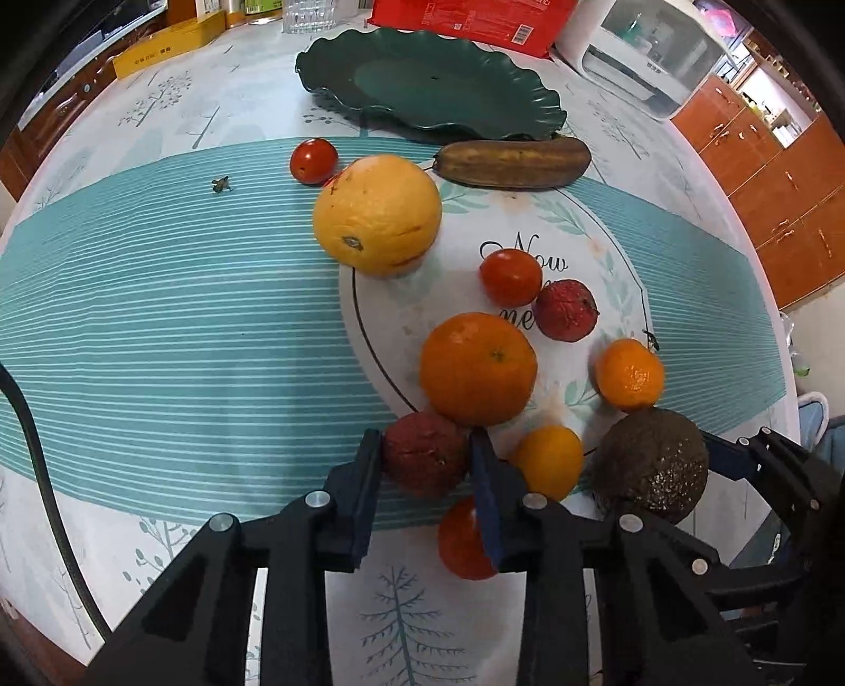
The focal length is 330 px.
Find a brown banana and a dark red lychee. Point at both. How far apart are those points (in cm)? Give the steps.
Brown banana: at (513, 164), depth ≈ 16.2 cm
Dark red lychee: at (425, 459), depth ≈ 10.5 cm
Gap in the image plane ≈ 15.7 cm
Depth gap = 16.2 - 10.5 = 5.7 cm
Distance = sqrt(gap in the image plane^2 + depth gap^2) = sqrt(15.7^2 + 5.7^2) = 16.7 cm
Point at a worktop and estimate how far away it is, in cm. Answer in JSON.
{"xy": [159, 317], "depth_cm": 12.2}
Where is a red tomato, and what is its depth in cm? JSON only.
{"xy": [460, 544], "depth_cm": 10.2}
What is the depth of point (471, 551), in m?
0.10
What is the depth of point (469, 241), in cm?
16.9
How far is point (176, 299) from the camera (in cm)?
12.6
